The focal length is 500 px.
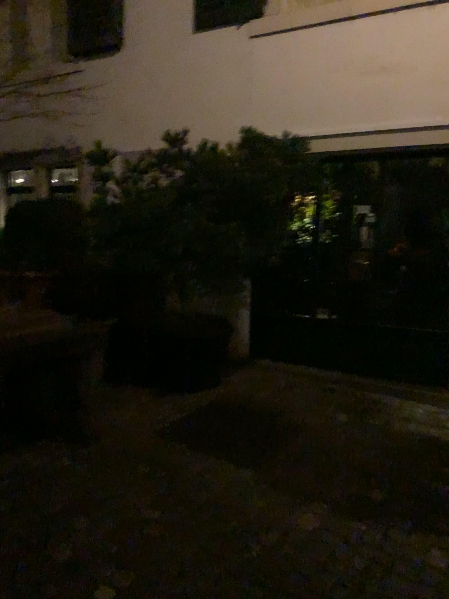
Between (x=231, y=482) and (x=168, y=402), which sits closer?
(x=231, y=482)

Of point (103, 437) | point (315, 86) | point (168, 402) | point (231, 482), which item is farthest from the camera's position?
point (315, 86)

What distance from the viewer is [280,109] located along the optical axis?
14.6ft

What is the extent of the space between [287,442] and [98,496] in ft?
4.26

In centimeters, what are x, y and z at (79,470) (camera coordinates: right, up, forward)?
(-80, -98, 275)

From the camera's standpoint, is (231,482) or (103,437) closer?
(231,482)

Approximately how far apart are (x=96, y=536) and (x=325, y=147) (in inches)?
134

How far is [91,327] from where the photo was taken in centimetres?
300

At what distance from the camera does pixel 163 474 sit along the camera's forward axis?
9.12 ft

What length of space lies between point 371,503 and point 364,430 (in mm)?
913

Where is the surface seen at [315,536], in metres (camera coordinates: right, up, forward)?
(0.42, -1.12, 2.30)

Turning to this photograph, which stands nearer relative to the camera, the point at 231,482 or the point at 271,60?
the point at 231,482

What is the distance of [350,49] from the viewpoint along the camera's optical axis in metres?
4.07

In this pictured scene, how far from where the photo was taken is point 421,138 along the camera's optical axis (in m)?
3.91

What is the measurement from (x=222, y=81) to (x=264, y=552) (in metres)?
4.00

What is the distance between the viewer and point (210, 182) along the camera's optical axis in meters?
3.53

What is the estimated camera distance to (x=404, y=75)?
3.88 m

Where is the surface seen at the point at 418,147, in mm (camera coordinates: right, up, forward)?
(1546, 1153, 3955)

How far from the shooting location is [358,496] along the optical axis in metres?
2.67

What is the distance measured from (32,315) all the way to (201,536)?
165cm

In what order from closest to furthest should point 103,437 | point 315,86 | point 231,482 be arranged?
point 231,482 < point 103,437 < point 315,86

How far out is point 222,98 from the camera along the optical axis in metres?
4.70

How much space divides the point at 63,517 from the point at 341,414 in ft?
7.10
